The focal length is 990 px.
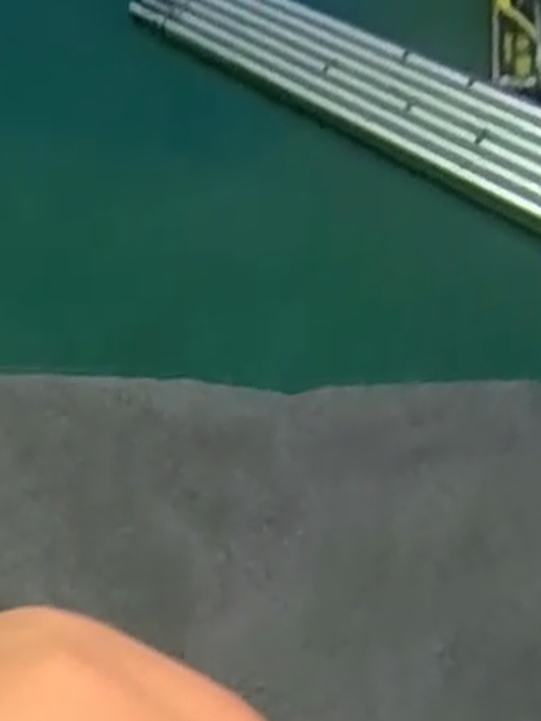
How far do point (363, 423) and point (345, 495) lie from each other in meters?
0.02

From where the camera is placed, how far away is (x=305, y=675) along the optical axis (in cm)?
18.3

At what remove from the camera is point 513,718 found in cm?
17.3

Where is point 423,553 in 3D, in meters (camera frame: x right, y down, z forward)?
(0.031, 0.039, 0.200)

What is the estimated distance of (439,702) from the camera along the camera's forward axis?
17.6 cm

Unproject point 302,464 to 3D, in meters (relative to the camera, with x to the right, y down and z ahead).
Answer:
(0.007, 0.022, 0.210)

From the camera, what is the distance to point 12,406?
22.9 cm

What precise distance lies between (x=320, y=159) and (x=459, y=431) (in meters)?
0.33

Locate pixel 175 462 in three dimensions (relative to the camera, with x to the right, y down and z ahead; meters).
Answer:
(-0.020, 0.022, 0.211)

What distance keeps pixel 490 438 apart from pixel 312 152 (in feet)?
1.08

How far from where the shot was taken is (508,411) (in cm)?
22.4

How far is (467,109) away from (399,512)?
0.16 m

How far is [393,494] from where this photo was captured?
0.21m

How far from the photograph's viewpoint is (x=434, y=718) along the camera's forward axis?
0.571 feet

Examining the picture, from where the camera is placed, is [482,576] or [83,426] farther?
[83,426]

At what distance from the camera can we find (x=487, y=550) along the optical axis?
201mm

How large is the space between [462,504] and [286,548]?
0.04 m

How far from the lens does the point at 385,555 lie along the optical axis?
199 millimetres

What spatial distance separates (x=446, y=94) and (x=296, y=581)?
0.19 metres
